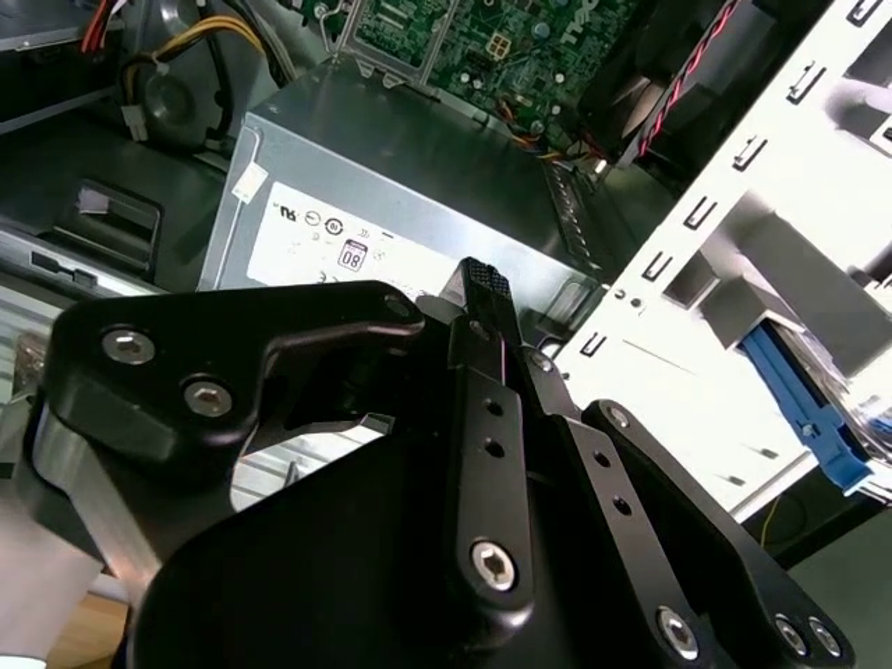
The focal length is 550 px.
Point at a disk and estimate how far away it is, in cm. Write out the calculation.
Pixel: (809, 410)
Endpoints: (788, 421), (821, 398)
Size in pixels = √((821 − 788)² + (421 − 398)²) = 40 px
Physical size ≈ 2.0 cm
Distance from the camera = focal length × physical size / size in pixels = 550 × 2.0 / 40 = 27.5 cm
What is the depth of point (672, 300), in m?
0.342
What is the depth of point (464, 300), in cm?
14.3
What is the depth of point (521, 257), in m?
0.206
